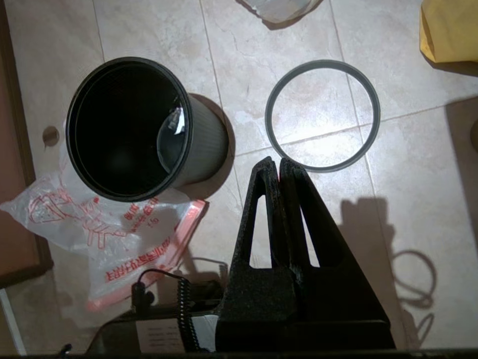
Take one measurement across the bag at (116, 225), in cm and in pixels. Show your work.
True size ≈ 35.1 cm
Edge pixels: (59, 166), (158, 268)
Apparent size = √((158 - 59)² + (268 - 166)²) = 142 px
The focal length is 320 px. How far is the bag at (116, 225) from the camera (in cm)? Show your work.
Depth = focal length × true size / apparent size = 320 × 35.1 / 142 = 79.1 cm
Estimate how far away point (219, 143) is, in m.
0.72
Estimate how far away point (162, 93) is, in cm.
71.9
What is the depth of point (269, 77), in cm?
76.5
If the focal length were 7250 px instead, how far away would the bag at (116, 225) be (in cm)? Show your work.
Depth = focal length × true size / apparent size = 7250 × 35.1 / 142 = 1792.1 cm
